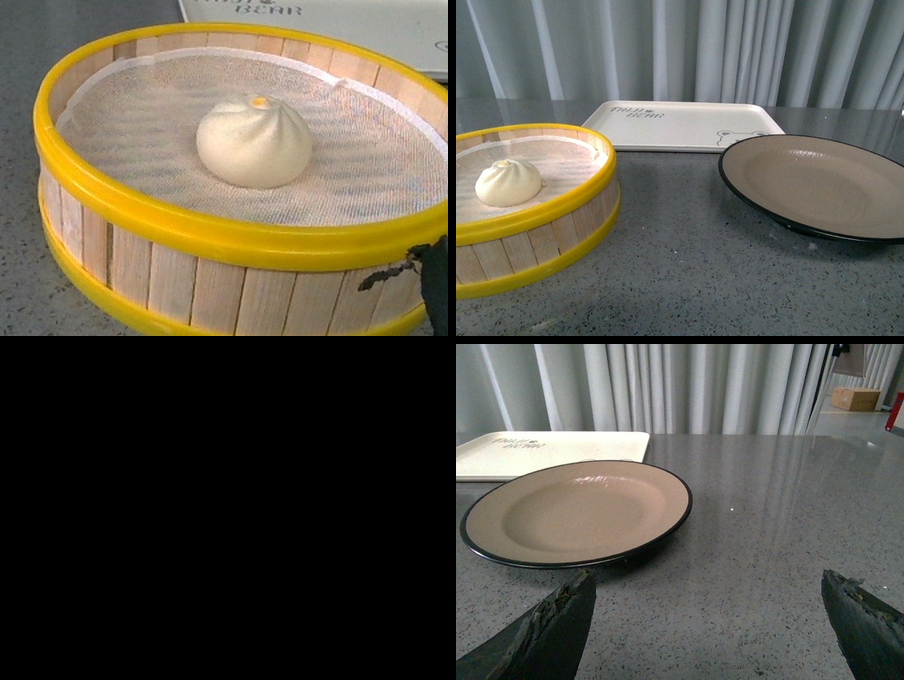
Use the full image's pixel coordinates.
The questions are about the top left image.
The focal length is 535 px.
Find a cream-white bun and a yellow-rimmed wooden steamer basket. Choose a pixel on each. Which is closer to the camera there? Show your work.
Cream-white bun: pixel (255, 142), depth ≈ 25.3 cm
Yellow-rimmed wooden steamer basket: pixel (255, 289), depth ≈ 18.7 cm
Compare the depths: 18.7 < 25.3
Closer: yellow-rimmed wooden steamer basket
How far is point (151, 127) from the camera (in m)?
0.310
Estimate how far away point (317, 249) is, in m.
0.178
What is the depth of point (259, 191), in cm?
26.3
